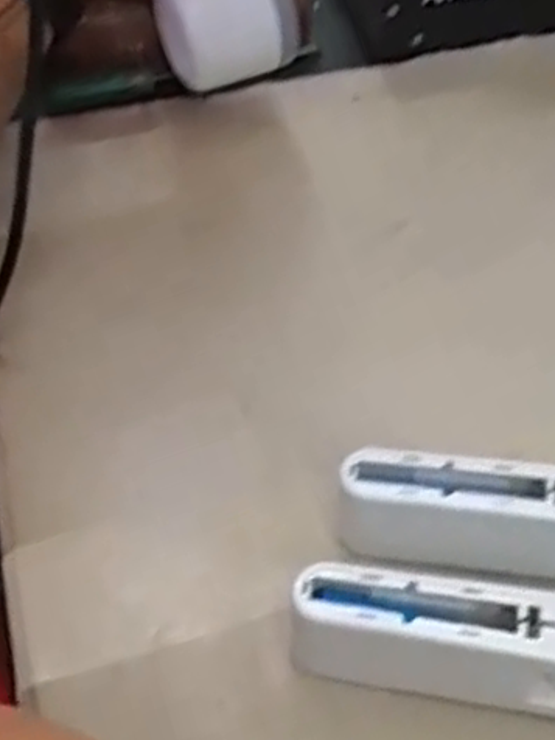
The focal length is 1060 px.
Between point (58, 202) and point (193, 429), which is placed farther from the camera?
point (58, 202)

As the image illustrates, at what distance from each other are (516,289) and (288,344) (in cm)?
10.8

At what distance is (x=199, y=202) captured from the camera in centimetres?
50.3

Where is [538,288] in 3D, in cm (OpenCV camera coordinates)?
(11.9, -3.7, 47.2)

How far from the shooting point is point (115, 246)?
492 mm

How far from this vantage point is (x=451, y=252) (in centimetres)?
48.0

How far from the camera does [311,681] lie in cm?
36.0

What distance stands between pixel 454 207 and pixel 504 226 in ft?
0.083

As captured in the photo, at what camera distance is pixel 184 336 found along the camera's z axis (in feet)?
1.497

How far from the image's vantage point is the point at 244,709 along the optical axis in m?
0.355

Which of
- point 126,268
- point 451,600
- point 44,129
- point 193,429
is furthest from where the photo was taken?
point 44,129

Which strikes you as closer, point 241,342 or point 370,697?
point 370,697

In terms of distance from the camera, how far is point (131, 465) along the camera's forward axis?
42.2cm

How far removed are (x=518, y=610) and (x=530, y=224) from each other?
8.83 inches

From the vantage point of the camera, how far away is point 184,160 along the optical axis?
52.5cm

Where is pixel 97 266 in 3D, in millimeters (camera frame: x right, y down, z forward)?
(-81, -47, 484)

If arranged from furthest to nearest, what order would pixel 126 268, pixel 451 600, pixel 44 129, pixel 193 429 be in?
pixel 44 129 > pixel 126 268 > pixel 193 429 > pixel 451 600

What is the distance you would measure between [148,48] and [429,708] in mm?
357

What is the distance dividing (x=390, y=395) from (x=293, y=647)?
0.388 feet

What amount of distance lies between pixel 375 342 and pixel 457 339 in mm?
36

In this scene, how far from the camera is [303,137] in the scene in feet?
1.737

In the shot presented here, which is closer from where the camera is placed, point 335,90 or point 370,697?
point 370,697

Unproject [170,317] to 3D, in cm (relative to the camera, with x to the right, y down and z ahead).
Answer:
(-4.6, -2.3, 46.3)
